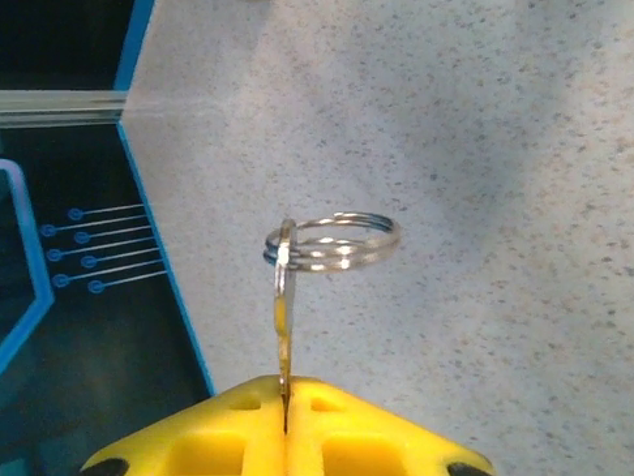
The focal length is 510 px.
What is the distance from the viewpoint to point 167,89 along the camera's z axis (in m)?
0.576

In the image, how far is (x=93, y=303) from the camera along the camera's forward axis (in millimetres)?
629

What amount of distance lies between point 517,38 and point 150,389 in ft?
1.808

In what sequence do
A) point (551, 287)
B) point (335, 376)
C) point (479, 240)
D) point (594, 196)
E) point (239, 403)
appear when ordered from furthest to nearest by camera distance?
point (335, 376) → point (479, 240) → point (551, 287) → point (594, 196) → point (239, 403)

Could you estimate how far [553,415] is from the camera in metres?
0.268

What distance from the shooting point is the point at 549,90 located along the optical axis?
0.791 feet

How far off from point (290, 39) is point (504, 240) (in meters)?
0.223

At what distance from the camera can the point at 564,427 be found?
0.264m

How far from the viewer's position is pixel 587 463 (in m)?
0.258

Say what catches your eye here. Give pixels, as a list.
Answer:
- key [283, 307]

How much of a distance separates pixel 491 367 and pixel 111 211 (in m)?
0.573

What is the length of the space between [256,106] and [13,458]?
1.449 feet

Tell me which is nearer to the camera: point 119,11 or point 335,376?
point 335,376

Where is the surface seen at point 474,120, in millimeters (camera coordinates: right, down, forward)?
(83, -63, 275)

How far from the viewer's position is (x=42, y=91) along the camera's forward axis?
0.690 metres

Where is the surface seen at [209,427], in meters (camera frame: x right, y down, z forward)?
(-0.015, 0.027, 0.071)

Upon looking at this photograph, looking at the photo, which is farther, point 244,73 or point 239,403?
point 244,73

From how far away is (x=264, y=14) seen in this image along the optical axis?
0.404 meters
